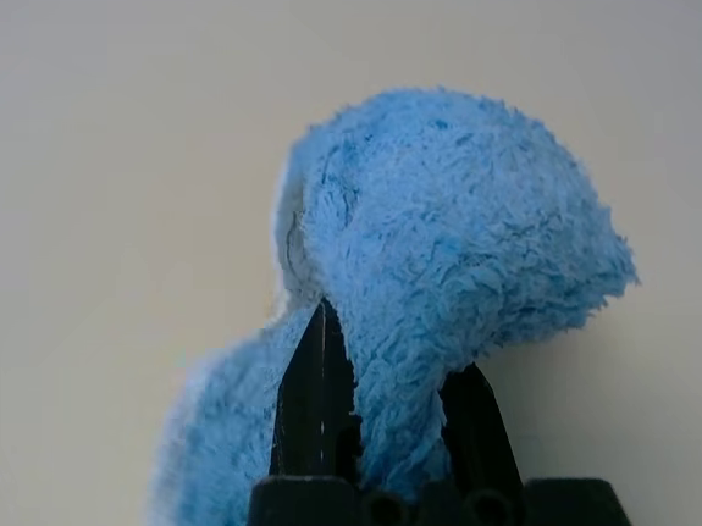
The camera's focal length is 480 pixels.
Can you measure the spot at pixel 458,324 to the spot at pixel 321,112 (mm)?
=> roughly 162 mm
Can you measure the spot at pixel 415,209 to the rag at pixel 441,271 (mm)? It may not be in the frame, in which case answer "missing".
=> roughly 13 mm
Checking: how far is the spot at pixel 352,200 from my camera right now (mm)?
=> roughly 98 mm
